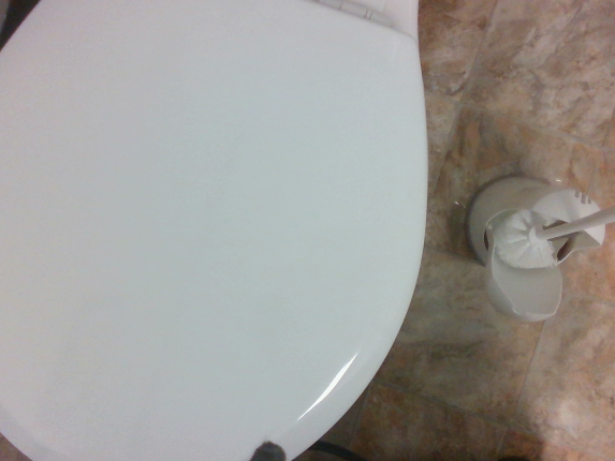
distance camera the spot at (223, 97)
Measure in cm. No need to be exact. 24
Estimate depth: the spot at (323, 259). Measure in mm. 236
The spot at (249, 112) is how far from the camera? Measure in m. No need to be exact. 0.24
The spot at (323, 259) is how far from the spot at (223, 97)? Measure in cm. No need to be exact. 7
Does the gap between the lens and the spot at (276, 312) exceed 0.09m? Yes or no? yes
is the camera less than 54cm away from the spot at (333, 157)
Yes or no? yes
